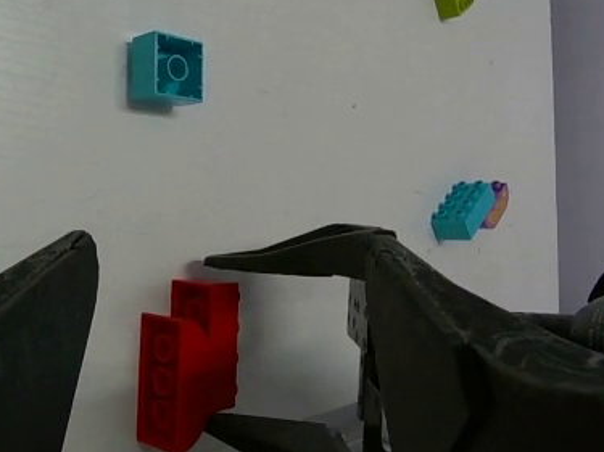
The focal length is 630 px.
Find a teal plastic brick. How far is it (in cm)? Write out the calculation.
Position in the image: (165, 61)
Endpoints: (129, 68), (202, 68)
Size in the image = 202 - 129 = 73 px
Real size: about 3.7 cm
Depth = focal length * real size / size in the image = 630 * 3.7 / 73 = 31.9 cm
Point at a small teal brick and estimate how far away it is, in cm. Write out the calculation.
Position in the image: (466, 206)
Endpoints: (441, 240), (485, 182)
Size in the image = sqrt((485 - 441)^2 + (240 - 182)^2) = 73 px
Real size: about 6.6 cm
Depth = focal length * real size / size in the image = 630 * 6.6 / 73 = 57.0 cm
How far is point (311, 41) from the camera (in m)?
0.43
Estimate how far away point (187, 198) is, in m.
0.35
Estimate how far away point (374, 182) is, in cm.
48.4
